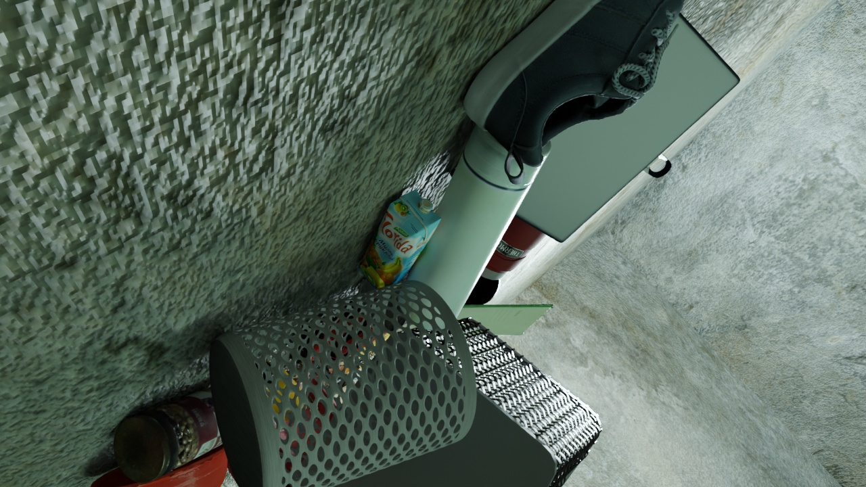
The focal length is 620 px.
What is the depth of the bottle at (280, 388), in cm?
70.0
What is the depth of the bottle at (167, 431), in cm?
55.9
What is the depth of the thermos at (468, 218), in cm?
57.6
